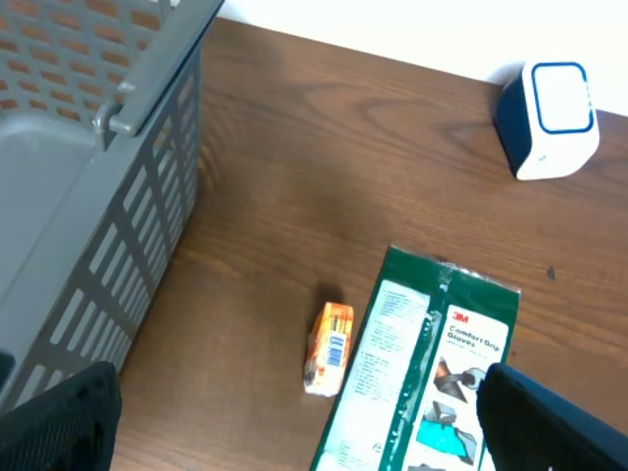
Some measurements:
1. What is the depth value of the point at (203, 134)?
about 48.9 cm
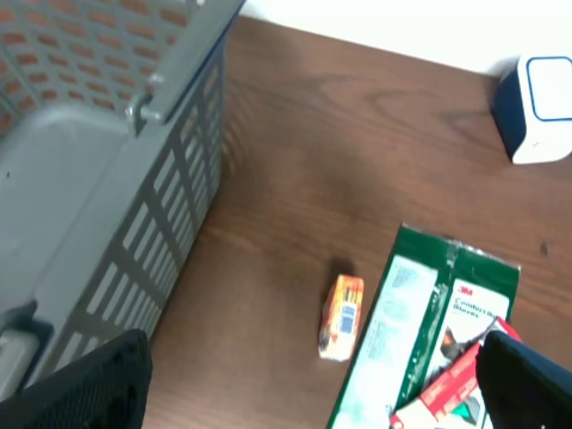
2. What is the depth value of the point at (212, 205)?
about 45.3 cm
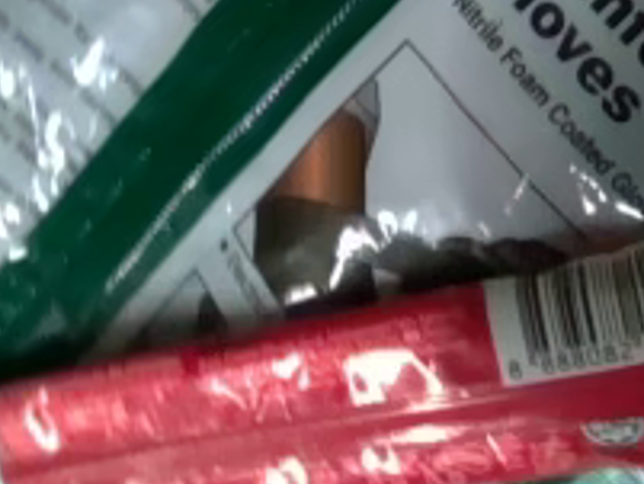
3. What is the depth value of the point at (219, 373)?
about 14.7 cm
